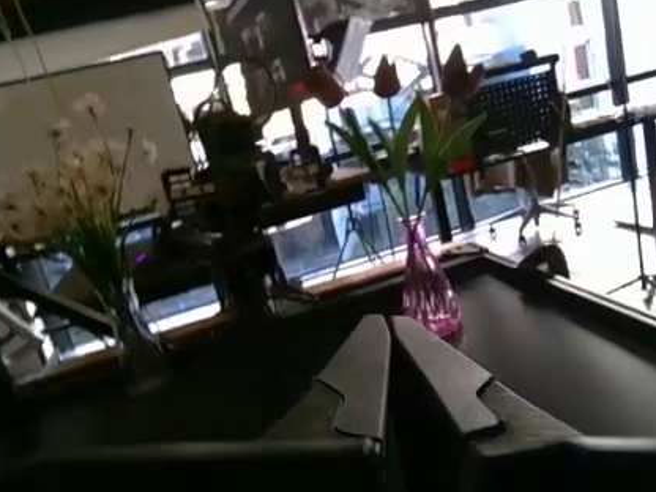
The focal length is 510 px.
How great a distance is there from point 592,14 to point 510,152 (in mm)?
2556

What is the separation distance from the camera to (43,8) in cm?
360.9

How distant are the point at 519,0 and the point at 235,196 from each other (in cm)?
430.4

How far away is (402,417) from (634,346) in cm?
49.0

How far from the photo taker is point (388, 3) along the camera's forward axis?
3.76m

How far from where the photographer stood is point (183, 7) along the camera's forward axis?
3782mm

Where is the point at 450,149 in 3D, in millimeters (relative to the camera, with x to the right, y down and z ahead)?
(134, -106, 555)

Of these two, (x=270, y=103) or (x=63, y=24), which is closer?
(x=270, y=103)

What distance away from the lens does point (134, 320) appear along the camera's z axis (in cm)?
67.3

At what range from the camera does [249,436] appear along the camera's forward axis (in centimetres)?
50.3

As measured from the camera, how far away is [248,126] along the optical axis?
60.2 centimetres

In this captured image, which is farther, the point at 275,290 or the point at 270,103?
the point at 270,103

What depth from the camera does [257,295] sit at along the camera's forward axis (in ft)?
2.51

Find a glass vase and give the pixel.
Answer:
(134, 344)

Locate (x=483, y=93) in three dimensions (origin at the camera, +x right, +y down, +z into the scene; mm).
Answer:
(746, -729, 2427)

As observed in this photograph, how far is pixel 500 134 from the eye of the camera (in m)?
2.48

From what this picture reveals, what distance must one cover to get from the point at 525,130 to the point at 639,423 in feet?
7.72

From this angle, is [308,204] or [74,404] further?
[74,404]
